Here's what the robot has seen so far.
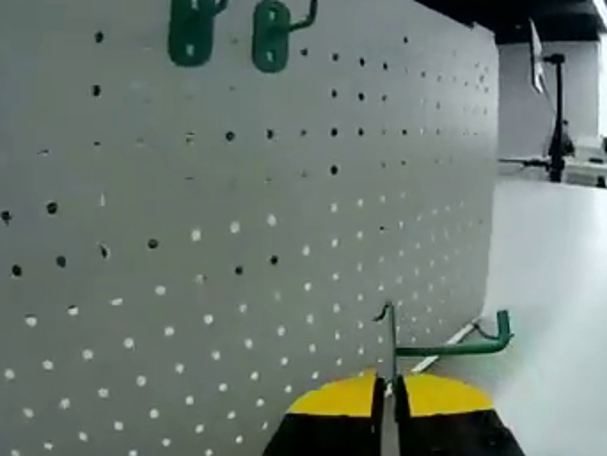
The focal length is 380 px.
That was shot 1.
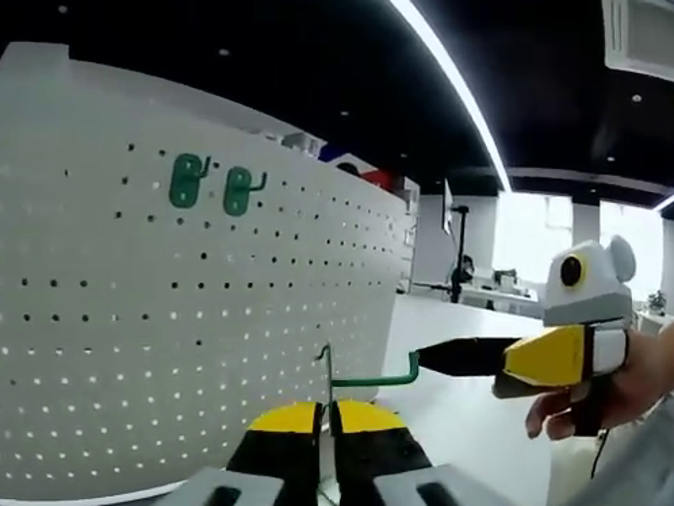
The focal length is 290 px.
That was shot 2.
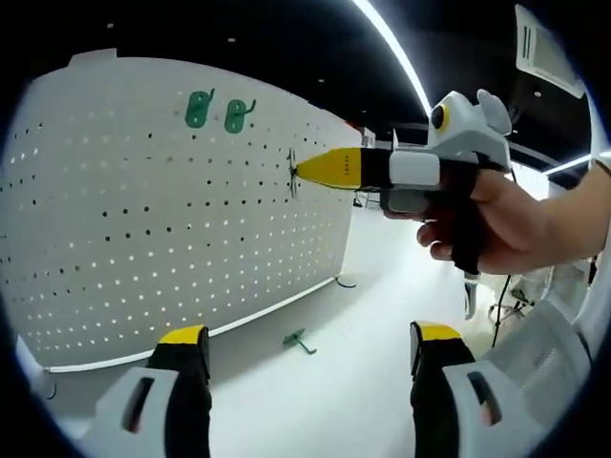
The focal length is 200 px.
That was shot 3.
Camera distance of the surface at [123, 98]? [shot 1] roughly 162 mm
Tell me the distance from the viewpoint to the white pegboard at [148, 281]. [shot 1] roughly 190 mm
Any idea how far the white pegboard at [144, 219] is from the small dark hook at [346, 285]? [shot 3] roughly 442 mm
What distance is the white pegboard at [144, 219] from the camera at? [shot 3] roughly 163 mm
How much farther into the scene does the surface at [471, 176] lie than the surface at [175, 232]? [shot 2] roughly 4821 mm
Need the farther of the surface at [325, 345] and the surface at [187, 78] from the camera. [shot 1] the surface at [325, 345]
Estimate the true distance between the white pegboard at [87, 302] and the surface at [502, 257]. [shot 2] roughly 5774 mm
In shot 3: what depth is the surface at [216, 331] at roughly 271 mm
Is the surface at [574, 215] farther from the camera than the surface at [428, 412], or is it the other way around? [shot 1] the surface at [574, 215]
